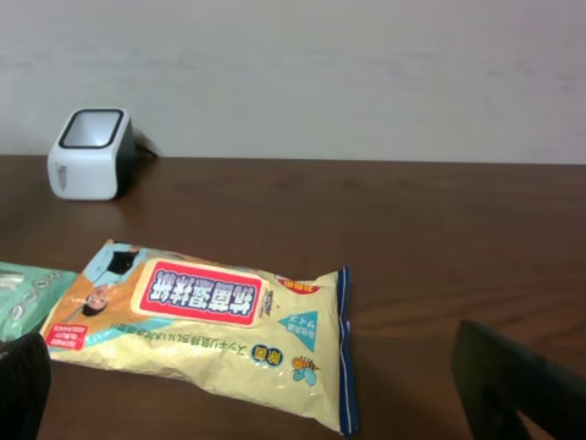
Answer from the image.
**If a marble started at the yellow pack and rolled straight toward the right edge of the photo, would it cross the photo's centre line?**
Yes

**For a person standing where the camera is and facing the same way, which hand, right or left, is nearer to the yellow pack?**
Left

